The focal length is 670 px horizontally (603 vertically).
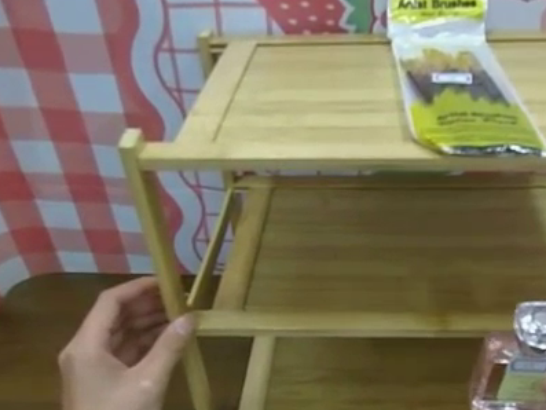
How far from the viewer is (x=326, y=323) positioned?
45.0 cm

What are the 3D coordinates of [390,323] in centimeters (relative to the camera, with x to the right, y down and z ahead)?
(8.1, 9.0, 44.5)

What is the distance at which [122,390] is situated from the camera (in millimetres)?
405

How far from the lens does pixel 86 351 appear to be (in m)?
0.41

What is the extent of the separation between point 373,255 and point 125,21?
28.4 cm

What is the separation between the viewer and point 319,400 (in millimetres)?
559

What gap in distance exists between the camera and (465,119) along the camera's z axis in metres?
0.38

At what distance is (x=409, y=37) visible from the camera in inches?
20.63

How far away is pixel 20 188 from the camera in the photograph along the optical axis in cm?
71.3

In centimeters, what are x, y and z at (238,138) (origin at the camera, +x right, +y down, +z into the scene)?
(-1.9, -4.1, 40.3)

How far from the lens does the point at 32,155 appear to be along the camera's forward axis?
2.241ft

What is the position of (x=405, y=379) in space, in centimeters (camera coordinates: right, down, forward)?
(12.0, 17.4, 57.7)

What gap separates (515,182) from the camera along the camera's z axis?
0.59 meters
